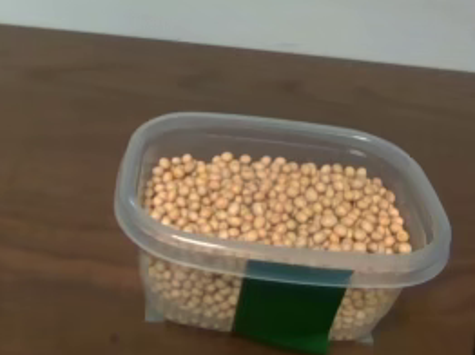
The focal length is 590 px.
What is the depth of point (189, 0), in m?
0.604
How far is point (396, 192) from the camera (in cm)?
31.8
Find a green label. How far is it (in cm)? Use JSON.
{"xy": [283, 317], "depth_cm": 28.2}
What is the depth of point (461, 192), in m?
0.441
